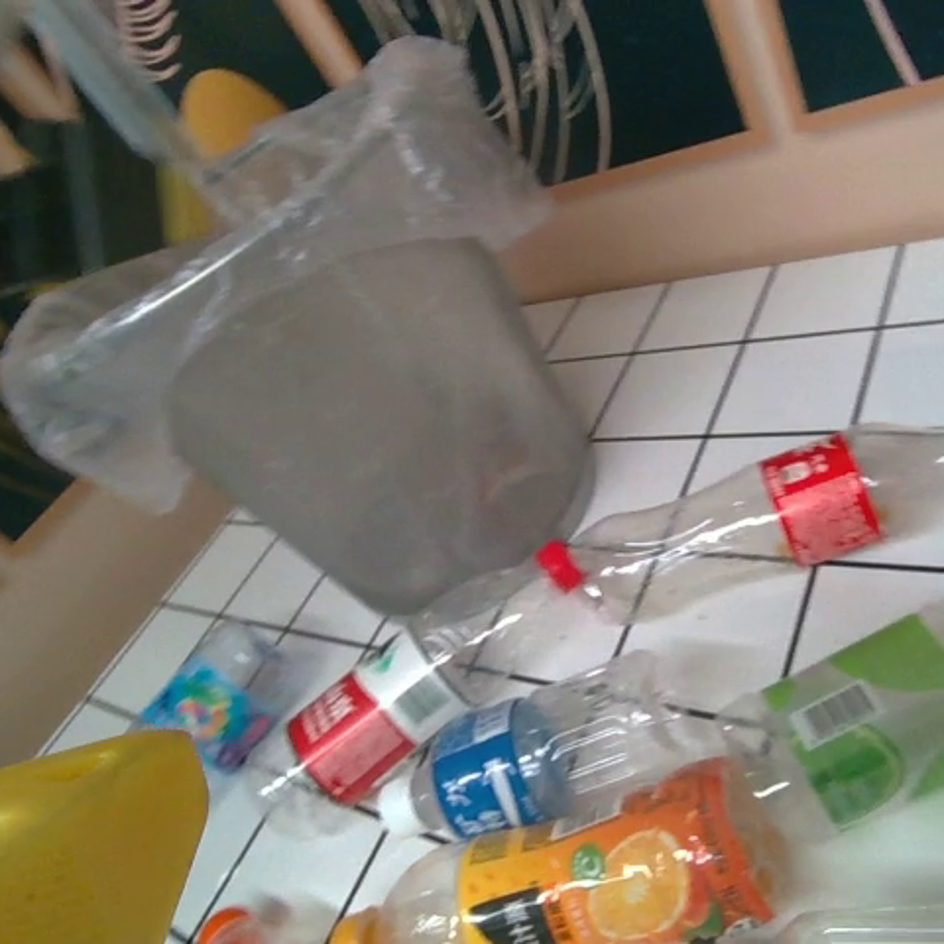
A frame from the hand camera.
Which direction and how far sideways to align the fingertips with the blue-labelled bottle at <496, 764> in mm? Left by 34 mm
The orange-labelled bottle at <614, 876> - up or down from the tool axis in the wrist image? Down
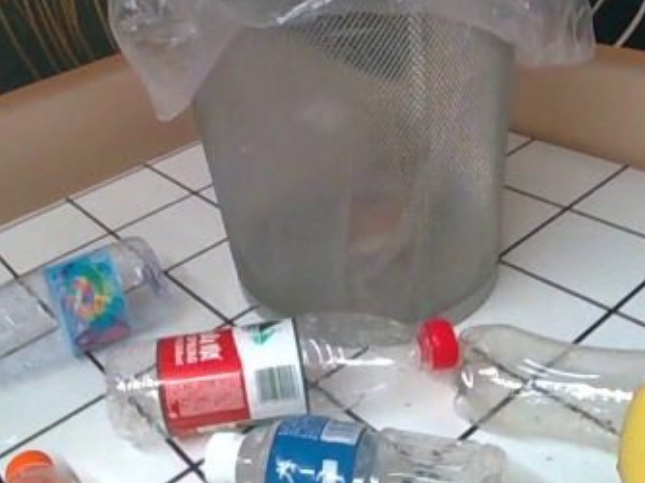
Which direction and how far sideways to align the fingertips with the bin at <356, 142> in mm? Right by 76 mm
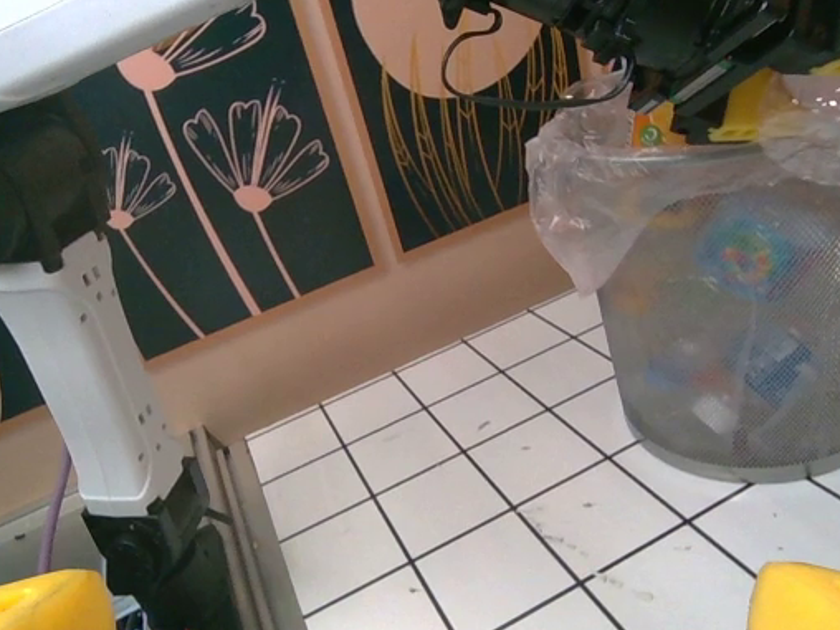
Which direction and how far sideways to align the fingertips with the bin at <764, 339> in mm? Right by 239 mm
